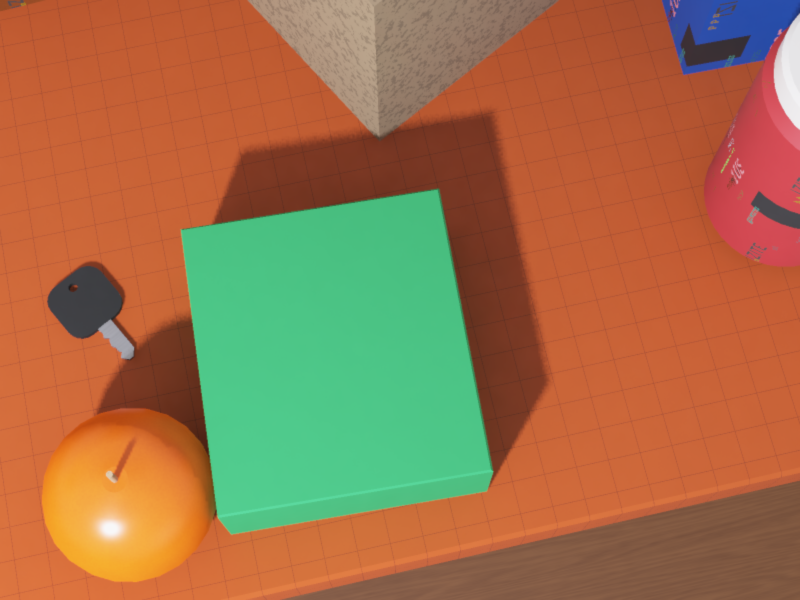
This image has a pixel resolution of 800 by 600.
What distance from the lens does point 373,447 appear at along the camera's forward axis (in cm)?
54.1

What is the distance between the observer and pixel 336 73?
2.012 ft

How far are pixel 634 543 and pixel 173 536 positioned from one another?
88.2 cm

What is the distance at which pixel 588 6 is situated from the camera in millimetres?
650

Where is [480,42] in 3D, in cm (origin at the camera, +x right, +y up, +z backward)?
(3.6, 11.4, -62.2)

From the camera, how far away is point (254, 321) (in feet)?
1.83

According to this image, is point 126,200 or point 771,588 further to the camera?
point 771,588

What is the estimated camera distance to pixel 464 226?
0.62 metres

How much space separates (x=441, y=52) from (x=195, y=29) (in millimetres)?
124

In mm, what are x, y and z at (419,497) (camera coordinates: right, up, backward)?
(8, -80, -566)

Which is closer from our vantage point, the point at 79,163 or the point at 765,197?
the point at 765,197

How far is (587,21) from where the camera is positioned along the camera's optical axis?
2.125 feet

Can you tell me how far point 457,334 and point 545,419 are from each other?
0.06m

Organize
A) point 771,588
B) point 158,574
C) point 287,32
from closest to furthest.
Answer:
point 158,574
point 287,32
point 771,588

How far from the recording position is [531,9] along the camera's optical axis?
0.64 metres

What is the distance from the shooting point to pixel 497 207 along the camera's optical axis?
0.62 metres

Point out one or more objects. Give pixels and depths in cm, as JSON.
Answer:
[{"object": "box", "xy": [334, 362], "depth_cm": 55.2}]

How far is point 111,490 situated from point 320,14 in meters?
0.21
